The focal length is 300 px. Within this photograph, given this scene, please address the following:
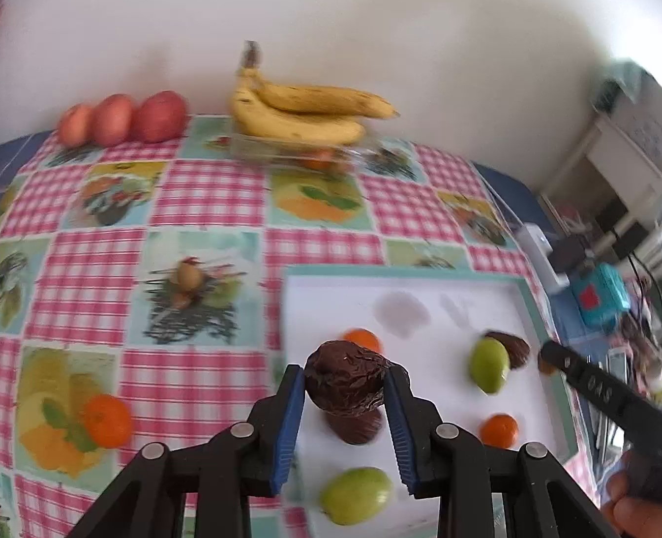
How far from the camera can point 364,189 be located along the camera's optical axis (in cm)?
37.3

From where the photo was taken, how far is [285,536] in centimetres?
14.7

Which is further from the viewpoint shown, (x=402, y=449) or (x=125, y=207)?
(x=125, y=207)

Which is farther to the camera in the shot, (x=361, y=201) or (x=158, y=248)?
(x=361, y=201)

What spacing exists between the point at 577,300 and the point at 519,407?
0.279 meters

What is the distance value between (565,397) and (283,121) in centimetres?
44.0

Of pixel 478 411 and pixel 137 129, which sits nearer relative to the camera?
pixel 478 411

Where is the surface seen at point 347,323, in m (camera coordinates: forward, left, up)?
(0.258, -0.014, -0.047)

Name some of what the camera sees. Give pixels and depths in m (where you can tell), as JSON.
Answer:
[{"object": "wrinkled dark brown fruit", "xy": [345, 379], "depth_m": 0.112}, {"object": "clear container", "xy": [296, 152]}, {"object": "checked tablecloth", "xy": [207, 193], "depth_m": 0.302}, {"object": "white tray", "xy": [434, 286], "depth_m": 0.303}]

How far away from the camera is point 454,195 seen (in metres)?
0.436

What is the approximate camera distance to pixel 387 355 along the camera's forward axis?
9.81 inches

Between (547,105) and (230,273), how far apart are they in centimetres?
64.8

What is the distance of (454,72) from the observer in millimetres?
394

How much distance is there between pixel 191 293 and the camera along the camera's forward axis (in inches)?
9.43

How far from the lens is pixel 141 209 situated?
10.64 inches

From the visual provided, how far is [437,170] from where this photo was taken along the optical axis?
46.6cm

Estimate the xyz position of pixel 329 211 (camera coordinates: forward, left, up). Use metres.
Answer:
(0.327, 0.002, 0.063)

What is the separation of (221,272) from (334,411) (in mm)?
182
